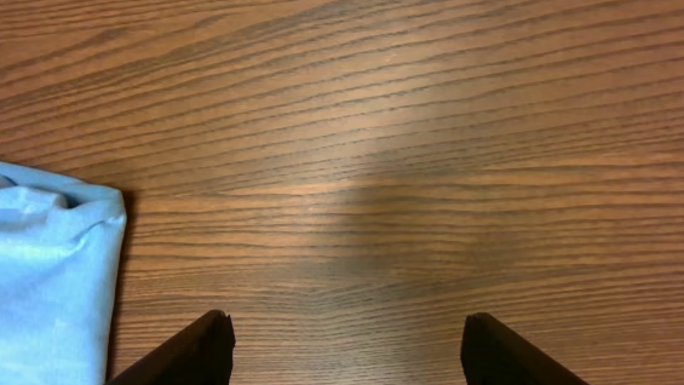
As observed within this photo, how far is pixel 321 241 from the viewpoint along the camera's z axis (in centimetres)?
27.2

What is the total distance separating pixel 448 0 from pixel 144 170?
23.6 centimetres

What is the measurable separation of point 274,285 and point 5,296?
0.194 m

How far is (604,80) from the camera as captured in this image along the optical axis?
249mm

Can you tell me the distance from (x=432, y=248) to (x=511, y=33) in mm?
150

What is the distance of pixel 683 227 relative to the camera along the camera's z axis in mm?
253

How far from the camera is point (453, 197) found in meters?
0.263

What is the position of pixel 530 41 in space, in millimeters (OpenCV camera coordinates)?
(122, -98, 250)

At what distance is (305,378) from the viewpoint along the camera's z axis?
28.2 centimetres

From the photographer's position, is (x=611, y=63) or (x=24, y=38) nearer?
(x=611, y=63)

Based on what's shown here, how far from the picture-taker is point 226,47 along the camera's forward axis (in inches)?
10.44

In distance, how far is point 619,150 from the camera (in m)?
0.252

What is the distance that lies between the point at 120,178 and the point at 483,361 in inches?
10.86

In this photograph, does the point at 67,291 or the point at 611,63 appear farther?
the point at 67,291

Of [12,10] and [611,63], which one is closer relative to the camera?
[611,63]

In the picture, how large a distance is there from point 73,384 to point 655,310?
0.403 meters

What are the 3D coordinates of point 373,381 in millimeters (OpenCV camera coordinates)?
(22, 134, 279)

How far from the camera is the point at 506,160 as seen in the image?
10.16 inches

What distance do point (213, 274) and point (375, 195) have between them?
128mm

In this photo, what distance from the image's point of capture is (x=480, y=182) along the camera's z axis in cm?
26.1

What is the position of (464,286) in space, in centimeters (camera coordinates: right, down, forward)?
(8.4, 6.4, 26.8)
